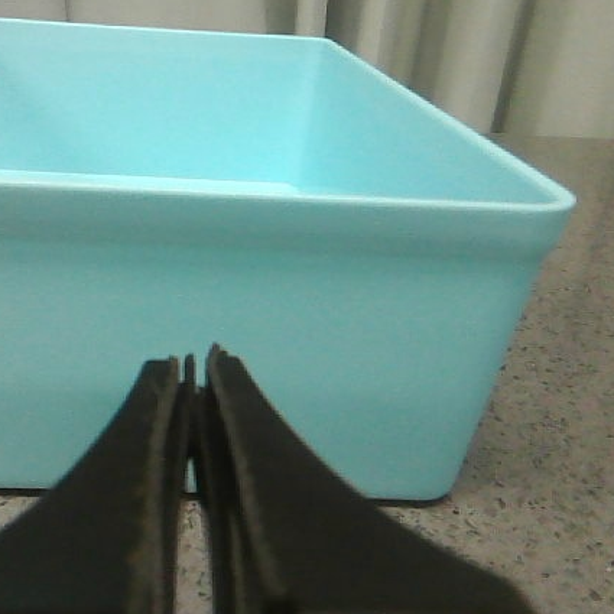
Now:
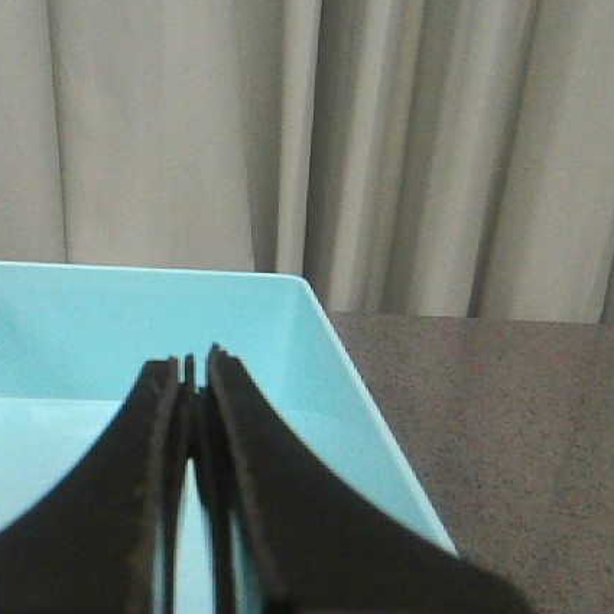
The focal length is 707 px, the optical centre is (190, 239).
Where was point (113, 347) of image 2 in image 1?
[123, 116]
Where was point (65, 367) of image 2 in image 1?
[73, 138]
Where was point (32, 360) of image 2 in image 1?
[38, 130]
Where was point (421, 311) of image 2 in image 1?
hidden
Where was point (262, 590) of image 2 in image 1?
on the gripper
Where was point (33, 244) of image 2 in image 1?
hidden
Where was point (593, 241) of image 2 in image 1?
out of view
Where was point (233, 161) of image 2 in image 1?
out of view
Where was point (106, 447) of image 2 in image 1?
on the gripper
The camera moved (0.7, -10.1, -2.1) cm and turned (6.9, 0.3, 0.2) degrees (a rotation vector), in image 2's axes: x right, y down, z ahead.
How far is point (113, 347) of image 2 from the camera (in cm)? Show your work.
Same point in image 1: (123, 116)
Lens distortion: small
Without the rotation = (123, 116) rotated by (-6.9, -0.3, -0.2) degrees = (120, 203)
Parallax in y = 203 - 347 = -144 px
Pixels from centre = 203 - 239 = -36 px
Depth = (focal length × move down - pixels from centre × move ahead) / parallax = (707 × (-10.1) - (-36) × (-2.1)) / (-144) = (-7140.7 - 75.6) / (-144) = -7216.3 / (-144) = 50.1 cm
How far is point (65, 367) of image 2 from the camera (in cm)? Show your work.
Same point in image 1: (73, 138)
Lens distortion: small
Without the rotation = (73, 138) rotated by (-6.9, -0.3, -0.2) degrees = (70, 224)
Parallax in y = 224 - 367 = -143 px
Pixels from centre = 224 - 239 = -15 px
Depth = (focal length × move down - pixels from centre × move ahead) / parallax = (707 × (-10.1) - (-15) × (-2.1)) / (-143) = (-7140.7 - 31.5) / (-143) = -7172.2 / (-143) = 50.2 cm
